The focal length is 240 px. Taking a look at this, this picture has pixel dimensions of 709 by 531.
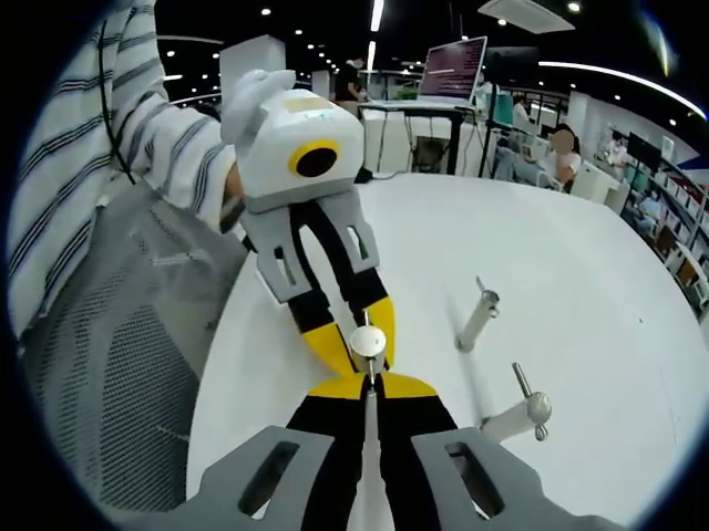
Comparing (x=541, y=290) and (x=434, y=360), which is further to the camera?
(x=541, y=290)

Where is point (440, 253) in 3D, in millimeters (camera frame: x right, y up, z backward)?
(92, 20, -281)

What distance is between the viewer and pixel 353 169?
0.132 meters

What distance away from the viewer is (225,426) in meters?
0.125

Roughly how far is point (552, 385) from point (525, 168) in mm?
2054

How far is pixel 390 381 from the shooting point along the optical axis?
0.102 metres

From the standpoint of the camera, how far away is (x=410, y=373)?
167mm

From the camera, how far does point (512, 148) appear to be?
2.147m

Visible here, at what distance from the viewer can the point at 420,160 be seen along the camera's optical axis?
7.083 feet

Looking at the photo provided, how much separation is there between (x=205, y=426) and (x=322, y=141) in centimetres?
21.4

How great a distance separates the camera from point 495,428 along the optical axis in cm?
10.7

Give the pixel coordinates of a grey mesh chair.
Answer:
[122,333]

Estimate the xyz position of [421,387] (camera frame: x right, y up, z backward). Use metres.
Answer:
(0.024, -0.051, -0.090)

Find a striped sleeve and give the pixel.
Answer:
(177, 149)

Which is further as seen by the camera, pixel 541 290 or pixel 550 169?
pixel 550 169

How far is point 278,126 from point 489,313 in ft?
0.550

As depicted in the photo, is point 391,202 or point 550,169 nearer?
point 391,202

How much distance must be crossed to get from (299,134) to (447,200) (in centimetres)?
36.3

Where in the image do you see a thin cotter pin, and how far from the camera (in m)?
(371,374), 0.118 m

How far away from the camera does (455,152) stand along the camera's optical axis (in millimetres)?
731
